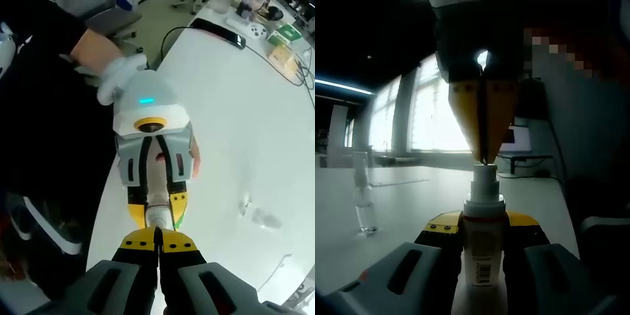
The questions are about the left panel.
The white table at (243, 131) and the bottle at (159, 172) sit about 7.3 inches from each other.
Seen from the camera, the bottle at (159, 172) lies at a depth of 9.3 inches.
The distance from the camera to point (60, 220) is 10.8 inches.
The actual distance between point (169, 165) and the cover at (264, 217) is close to 7.3 inches.
